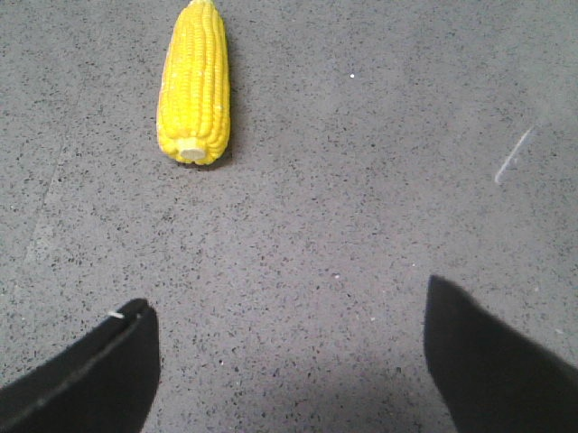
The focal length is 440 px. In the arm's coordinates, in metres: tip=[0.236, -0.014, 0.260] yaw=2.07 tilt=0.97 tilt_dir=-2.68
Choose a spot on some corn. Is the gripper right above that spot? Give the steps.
Corn: pixel (194, 83)
Where the gripper would land: (284, 427)
Offset right in the picture ≈ -0.062 m
Offset up in the picture ≈ 0.214 m
Picture right, in the arm's axes = (cos(yaw), sin(yaw)) = (cos(2.07), sin(2.07)) = (-0.479, 0.878)
Picture up, in the arm's axes = (-sin(yaw), cos(yaw)) = (-0.878, -0.479)
Move = offset right × picture right + offset up × picture up = -0.062 × (-0.479, 0.878) + 0.214 × (-0.878, -0.479) = (-0.158, -0.157) m
New position = tip + move = (0.236, -0.014) + (-0.158, -0.157) = (0.078, -0.171) m
Distance to move = √((-0.158)² + (-0.157)²) = 0.223 m
Lined up (within 0.02 m)? 0.223 ≥ 0.02, so no
